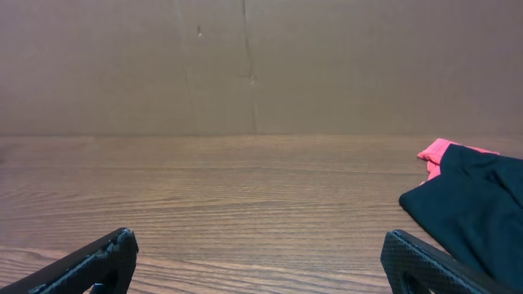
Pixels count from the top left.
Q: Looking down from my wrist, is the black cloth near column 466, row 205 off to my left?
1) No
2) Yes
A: 1
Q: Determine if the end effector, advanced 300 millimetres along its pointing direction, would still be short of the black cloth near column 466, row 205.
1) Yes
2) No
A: 2
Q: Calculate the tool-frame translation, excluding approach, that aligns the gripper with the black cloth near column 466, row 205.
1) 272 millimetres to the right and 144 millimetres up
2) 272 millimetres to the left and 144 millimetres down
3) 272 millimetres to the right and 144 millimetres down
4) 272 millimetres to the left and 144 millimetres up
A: 3
